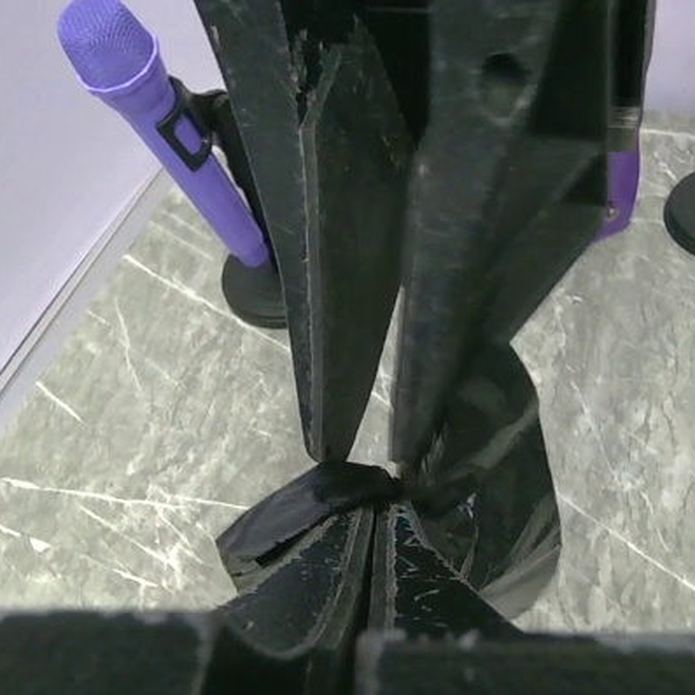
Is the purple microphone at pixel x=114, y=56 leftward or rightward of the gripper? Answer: left
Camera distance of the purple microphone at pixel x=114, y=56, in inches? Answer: 14.6
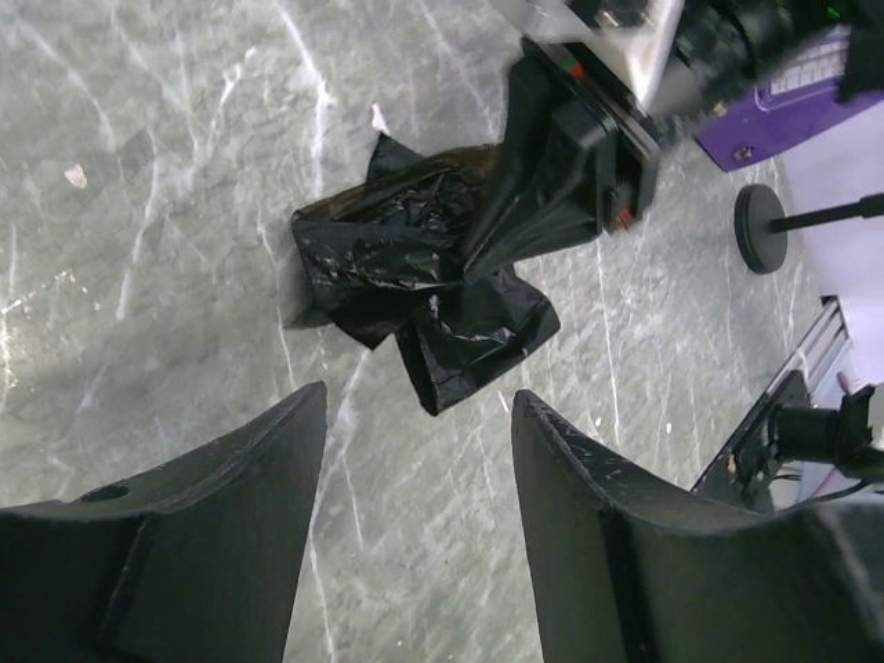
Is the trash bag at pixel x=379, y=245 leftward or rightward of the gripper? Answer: left
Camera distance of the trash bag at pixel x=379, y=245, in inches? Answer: 11.2
